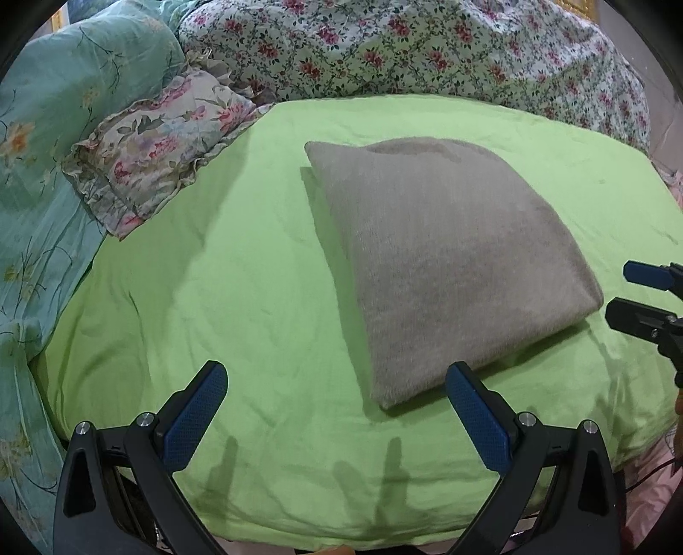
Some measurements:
If you measured from the camera, would point x=526, y=363 or point x=208, y=144 be closer? Return JSON. Answer: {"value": "point x=526, y=363"}
I'd like the distance from the camera to point x=435, y=85. [mm] Return JSON. Answer: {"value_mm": 438}
Verify: point x=367, y=125 has smaller depth from the camera than point x=314, y=416. Return JSON. Answer: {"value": false}
100 millimetres: is point x=391, y=367 farther than that from the camera? Return JSON. Answer: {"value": true}
Please report the distance between the lens and point x=519, y=351. [mm] Return JSON. Answer: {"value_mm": 177}
